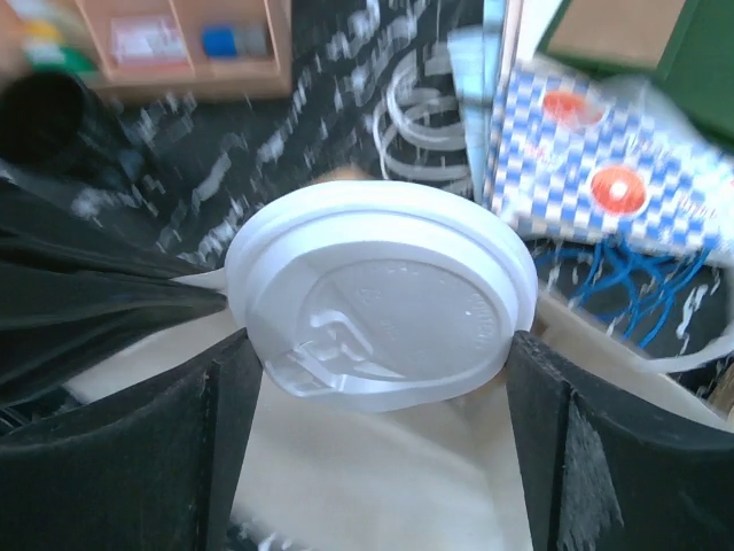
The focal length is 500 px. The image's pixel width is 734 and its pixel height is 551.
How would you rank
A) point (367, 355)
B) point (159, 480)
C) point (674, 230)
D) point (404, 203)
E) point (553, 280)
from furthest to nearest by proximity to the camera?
1. point (553, 280)
2. point (674, 230)
3. point (367, 355)
4. point (404, 203)
5. point (159, 480)

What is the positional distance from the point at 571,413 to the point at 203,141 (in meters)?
0.50

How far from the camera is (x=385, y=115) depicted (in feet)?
1.62

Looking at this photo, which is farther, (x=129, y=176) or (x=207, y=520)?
(x=129, y=176)

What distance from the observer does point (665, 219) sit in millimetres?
379

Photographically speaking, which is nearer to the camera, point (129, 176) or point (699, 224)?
point (699, 224)

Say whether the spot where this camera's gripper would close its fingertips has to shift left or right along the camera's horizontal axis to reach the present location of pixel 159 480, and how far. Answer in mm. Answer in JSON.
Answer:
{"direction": "left", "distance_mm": 40}

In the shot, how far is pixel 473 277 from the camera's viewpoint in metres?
0.12

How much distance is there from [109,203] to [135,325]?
0.39 meters

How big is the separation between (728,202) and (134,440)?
45.6cm

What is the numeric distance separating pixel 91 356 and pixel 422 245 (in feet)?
0.44

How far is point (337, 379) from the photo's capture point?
146mm

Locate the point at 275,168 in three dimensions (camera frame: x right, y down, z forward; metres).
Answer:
(-0.089, -0.106, 0.503)

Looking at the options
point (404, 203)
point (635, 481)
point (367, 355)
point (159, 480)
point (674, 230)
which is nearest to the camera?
point (635, 481)

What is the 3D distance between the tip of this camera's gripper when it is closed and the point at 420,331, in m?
0.02

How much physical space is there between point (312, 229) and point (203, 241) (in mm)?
409

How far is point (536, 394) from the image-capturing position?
4.36 inches

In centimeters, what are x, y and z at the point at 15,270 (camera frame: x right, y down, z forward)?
(-9.1, -0.1, 13.7)

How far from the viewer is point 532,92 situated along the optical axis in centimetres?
41.1

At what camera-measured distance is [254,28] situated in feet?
1.61

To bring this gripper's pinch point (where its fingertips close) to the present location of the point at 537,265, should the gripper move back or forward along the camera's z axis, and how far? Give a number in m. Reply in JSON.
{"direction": "forward", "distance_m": 0.310}

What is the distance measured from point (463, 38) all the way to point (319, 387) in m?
0.42

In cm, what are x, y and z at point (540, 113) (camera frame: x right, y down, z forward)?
(14.6, -13.6, 40.5)

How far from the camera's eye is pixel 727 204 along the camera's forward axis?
0.38 metres

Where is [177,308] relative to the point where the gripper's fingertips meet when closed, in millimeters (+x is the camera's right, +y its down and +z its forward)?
(-71, -8, 30)

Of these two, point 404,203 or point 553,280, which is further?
point 553,280

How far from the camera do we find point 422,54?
50.1 centimetres
